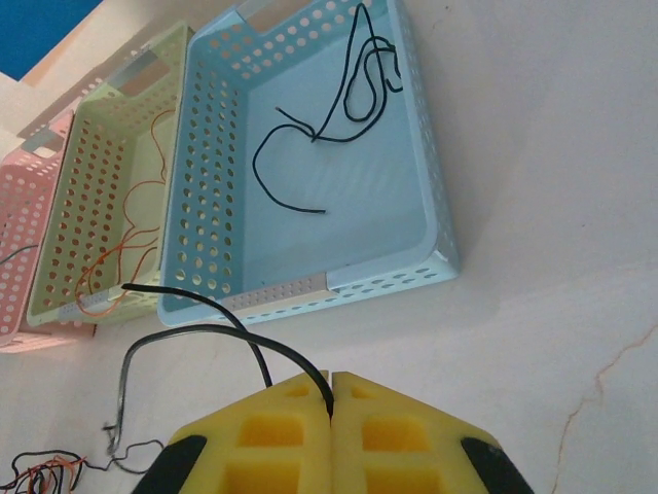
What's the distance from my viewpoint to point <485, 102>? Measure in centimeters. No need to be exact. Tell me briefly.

The camera is separated from point <485, 102> by 30 cm.

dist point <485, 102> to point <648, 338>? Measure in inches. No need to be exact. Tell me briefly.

distance from point <485, 102> to point <648, 338> is roughly 7 in

